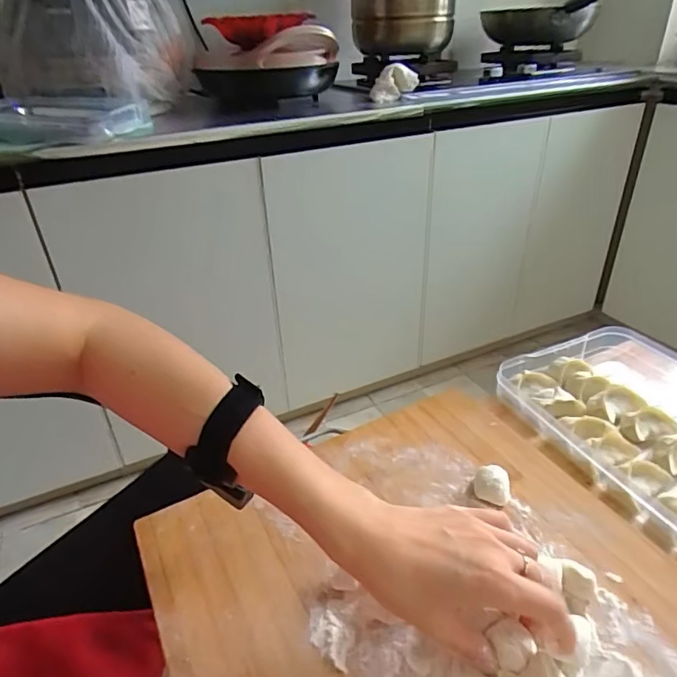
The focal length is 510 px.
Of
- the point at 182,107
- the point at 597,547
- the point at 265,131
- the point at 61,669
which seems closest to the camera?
the point at 597,547

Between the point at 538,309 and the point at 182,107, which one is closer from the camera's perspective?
the point at 182,107

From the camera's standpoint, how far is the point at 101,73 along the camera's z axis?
3.278 ft

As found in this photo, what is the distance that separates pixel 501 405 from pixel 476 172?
0.972 meters

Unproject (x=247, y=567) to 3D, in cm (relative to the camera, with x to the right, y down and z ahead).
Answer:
(-6.9, 17.4, 38.7)

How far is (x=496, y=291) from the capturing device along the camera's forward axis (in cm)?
176.7

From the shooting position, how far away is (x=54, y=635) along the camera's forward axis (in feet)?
1.419

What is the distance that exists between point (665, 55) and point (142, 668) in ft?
6.789

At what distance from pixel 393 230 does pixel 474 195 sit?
266mm

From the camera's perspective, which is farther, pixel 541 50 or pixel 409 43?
pixel 541 50

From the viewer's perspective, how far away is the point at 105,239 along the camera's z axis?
101.3 cm

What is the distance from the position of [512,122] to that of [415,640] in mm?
1212

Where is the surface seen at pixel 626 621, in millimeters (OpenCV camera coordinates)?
(190, 187, 336)

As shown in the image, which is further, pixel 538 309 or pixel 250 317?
pixel 538 309

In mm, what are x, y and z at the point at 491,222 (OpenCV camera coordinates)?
(466, -353, 1550)

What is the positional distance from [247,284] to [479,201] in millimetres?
776

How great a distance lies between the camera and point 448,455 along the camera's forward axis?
1.535ft

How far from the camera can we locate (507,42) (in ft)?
5.177

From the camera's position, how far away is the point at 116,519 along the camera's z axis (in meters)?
0.539

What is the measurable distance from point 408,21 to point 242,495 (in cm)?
129.4

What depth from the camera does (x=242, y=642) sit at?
0.339m

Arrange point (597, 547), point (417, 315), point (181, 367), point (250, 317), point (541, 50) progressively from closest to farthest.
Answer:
point (181, 367)
point (597, 547)
point (250, 317)
point (541, 50)
point (417, 315)

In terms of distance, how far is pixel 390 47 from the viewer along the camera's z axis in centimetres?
131.8
